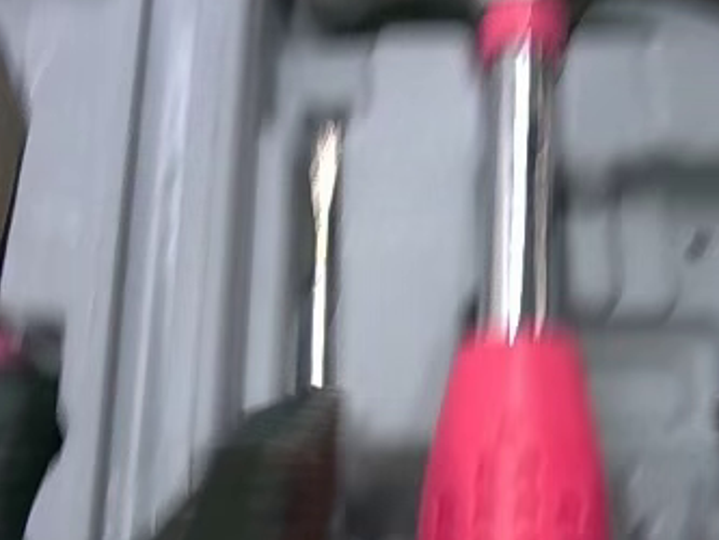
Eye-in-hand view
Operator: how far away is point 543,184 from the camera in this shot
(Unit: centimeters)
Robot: I'd estimate 12 cm.
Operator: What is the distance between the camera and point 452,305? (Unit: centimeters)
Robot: I'd estimate 11 cm.
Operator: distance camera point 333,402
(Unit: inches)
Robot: Roughly 4 in.
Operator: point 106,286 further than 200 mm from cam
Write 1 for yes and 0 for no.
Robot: 0
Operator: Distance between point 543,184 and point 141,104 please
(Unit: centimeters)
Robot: It's about 6 cm.
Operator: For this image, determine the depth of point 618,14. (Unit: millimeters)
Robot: 129 mm from the camera.
